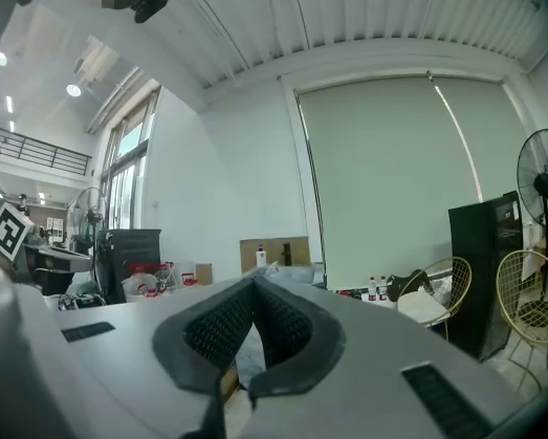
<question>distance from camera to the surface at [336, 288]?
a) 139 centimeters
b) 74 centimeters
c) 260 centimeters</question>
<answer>a) 139 centimeters</answer>
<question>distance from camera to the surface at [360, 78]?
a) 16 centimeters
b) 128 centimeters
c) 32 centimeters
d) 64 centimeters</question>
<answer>b) 128 centimeters</answer>
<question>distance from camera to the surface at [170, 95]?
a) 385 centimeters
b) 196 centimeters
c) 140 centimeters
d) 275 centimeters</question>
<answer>b) 196 centimeters</answer>
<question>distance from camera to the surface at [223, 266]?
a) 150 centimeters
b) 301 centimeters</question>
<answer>a) 150 centimeters</answer>
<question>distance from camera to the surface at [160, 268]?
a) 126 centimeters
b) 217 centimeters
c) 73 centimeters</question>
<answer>a) 126 centimeters</answer>
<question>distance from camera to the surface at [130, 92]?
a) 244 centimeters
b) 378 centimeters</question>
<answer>a) 244 centimeters</answer>
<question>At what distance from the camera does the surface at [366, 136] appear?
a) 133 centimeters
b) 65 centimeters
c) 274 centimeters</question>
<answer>a) 133 centimeters</answer>
